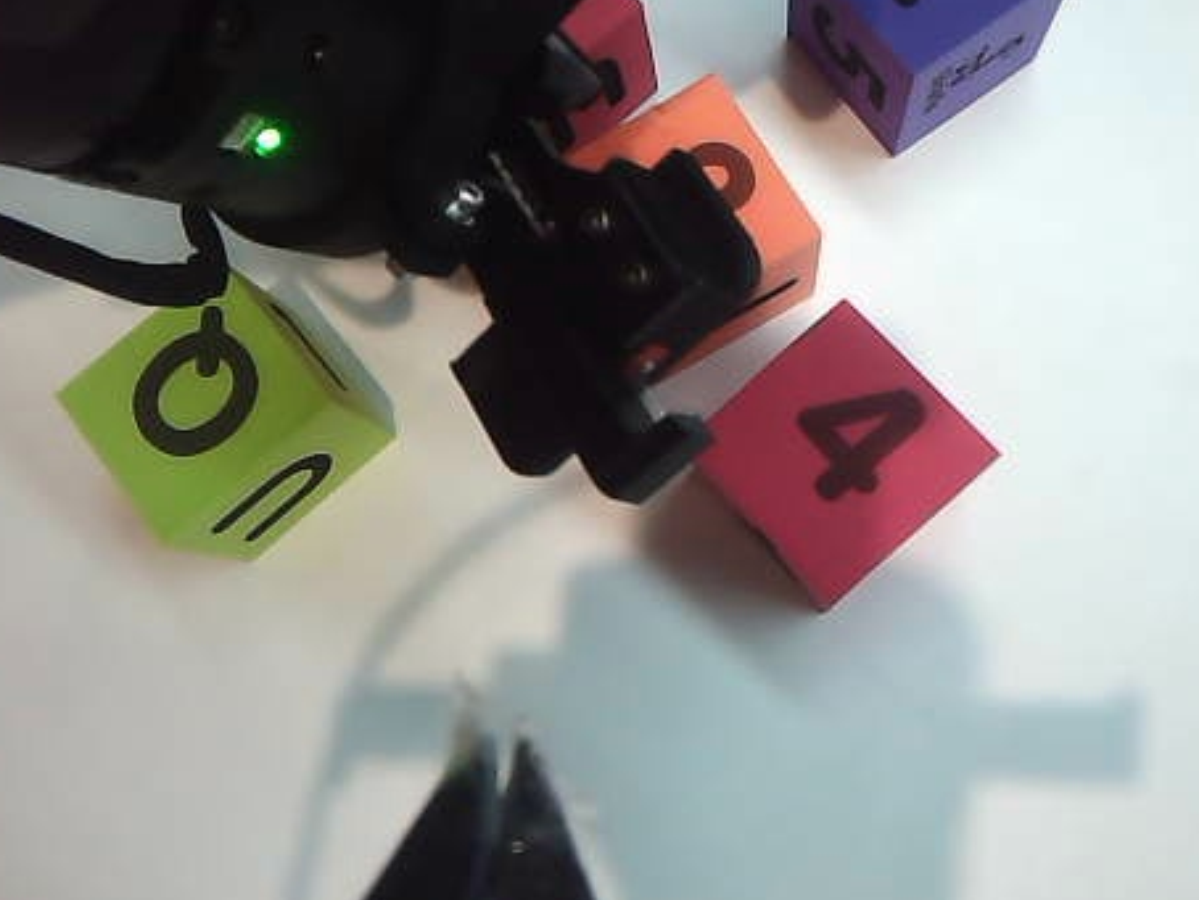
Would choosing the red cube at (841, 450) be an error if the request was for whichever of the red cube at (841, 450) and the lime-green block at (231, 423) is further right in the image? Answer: no
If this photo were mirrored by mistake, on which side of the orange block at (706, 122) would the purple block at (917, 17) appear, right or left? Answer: left
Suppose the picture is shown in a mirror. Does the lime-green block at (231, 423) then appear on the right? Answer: yes
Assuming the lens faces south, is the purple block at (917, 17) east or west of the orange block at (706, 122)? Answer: west
